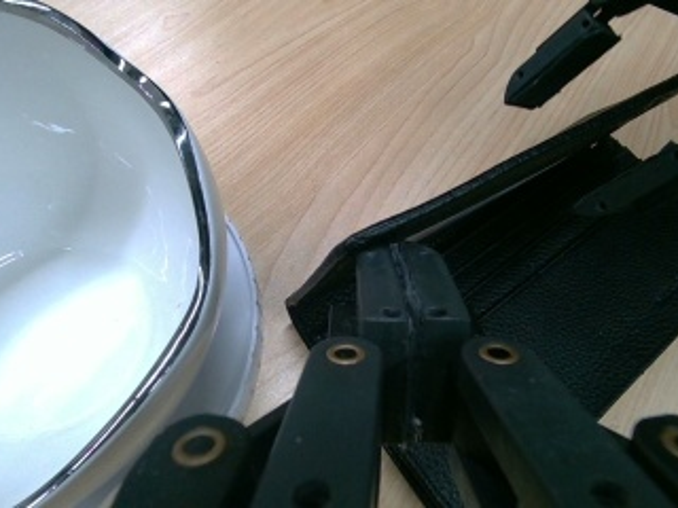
Input: depth from camera for the spot at (619, 231)
Round it.
Output: 21 cm
Input: Depth of the spot at (380, 343) from the viewer? Round it.
Output: 8 cm
Input: Depth to the spot at (316, 377), please. Round it.
Output: 7 cm
Input: Camera distance of the spot at (244, 153)? Round it.
Output: 23 cm
Input: Estimate how far the spot at (520, 34) lies from the spot at (619, 231) in the physical scene. Round it.
Output: 16 cm
Input: depth from camera for the spot at (342, 79)
Round it.
Output: 26 cm
Input: The spot at (520, 34) is how far from the camera? Round it.
Output: 30 cm
Input: how far the spot at (380, 343) from the spot at (342, 79)
Round it.
Output: 22 cm
